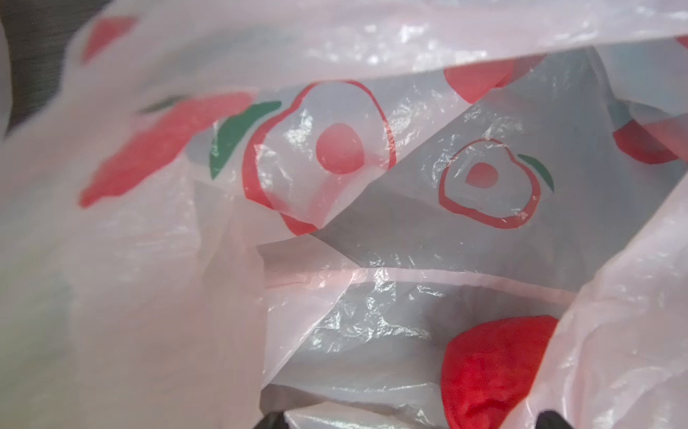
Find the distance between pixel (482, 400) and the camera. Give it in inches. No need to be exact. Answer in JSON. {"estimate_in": 7}
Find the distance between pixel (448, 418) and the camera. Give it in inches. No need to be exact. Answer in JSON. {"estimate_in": 7}
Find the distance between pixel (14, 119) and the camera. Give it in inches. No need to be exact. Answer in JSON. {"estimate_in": 9}
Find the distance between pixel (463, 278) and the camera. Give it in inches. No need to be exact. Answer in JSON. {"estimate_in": 8}
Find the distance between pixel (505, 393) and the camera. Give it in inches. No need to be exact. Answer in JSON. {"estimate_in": 7}
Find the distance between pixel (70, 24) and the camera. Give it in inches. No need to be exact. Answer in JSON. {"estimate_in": 10}
